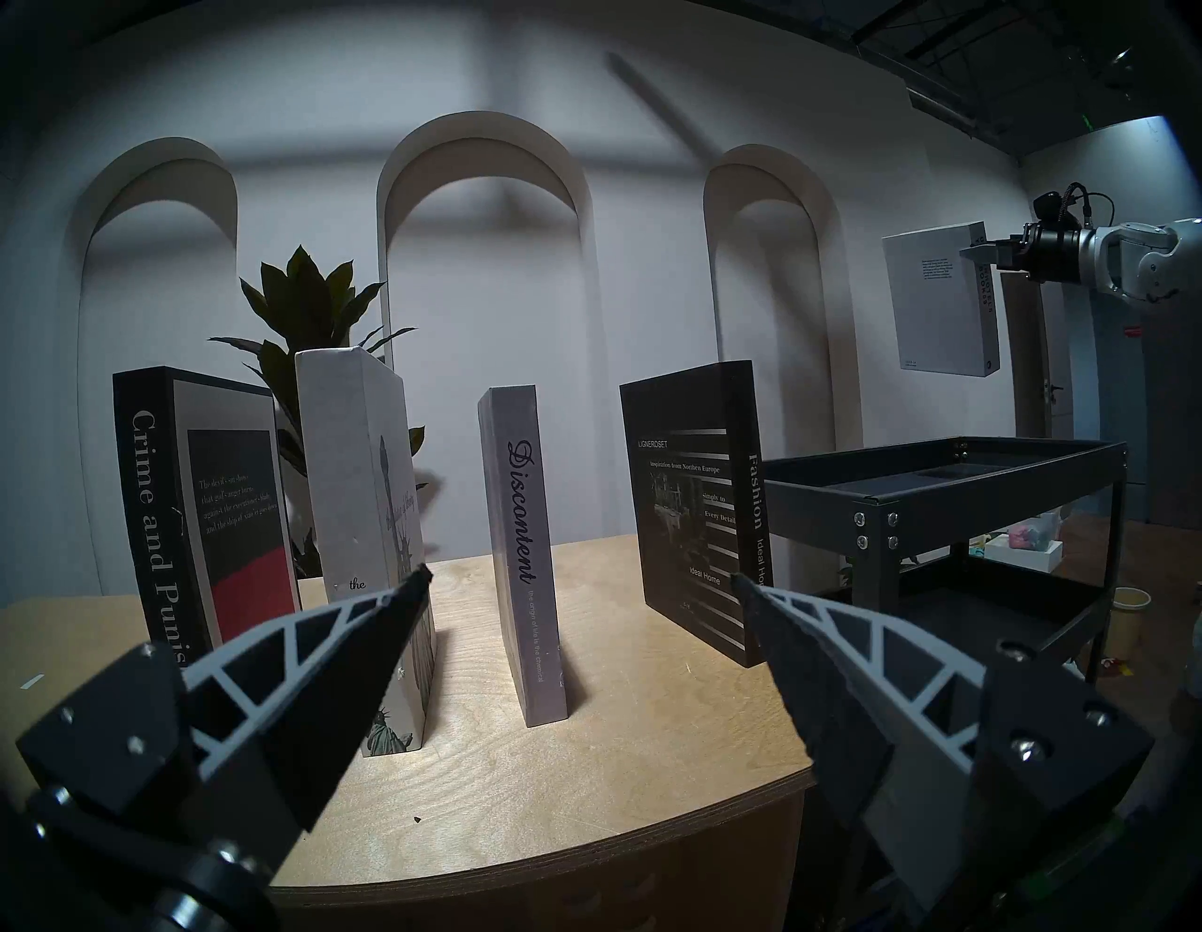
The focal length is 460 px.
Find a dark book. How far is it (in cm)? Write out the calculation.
Location: (690, 422)
Edge pixels: (685, 371), (715, 647)
Span in pixels = sqrt((715 - 685)^2 + (647 - 371)^2) = 278 px
Real span: about 24.6 cm
Distance = focal length * real span / span in pixels = 460 * 24.6 / 278 = 40.7 cm
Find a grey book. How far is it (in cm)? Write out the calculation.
Location: (515, 490)
Edge pixels: (505, 387), (538, 724)
Span in pixels = sqrt((538 - 505)^2 + (724 - 387)^2) = 339 px
Real span: about 23.8 cm
Distance = focal length * real span / span in pixels = 460 * 23.8 / 339 = 32.3 cm
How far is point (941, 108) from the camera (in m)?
2.517
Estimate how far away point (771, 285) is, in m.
2.166
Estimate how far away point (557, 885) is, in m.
0.215
